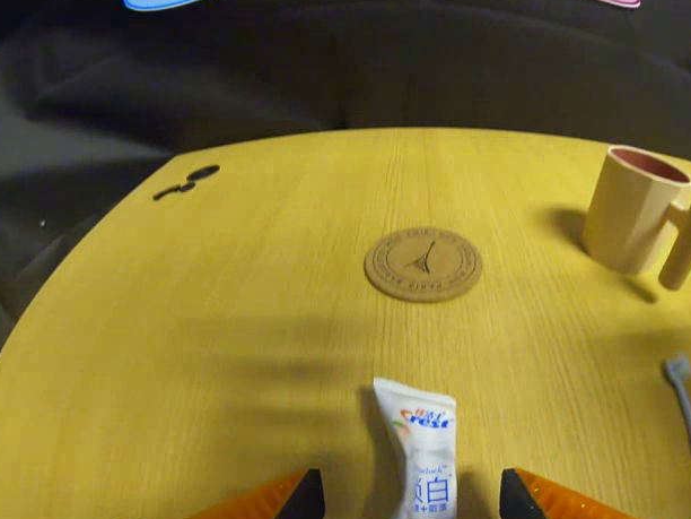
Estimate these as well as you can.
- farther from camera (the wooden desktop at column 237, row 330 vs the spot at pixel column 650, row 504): wooden desktop at column 237, row 330
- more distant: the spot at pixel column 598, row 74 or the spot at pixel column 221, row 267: spot at pixel column 598, row 74
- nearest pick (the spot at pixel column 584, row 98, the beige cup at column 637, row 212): beige cup at column 637, row 212
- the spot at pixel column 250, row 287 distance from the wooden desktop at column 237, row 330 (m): 0.05
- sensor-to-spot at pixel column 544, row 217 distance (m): 0.32
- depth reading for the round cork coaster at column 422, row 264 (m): 0.28
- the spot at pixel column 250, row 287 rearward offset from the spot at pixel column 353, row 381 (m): 0.08
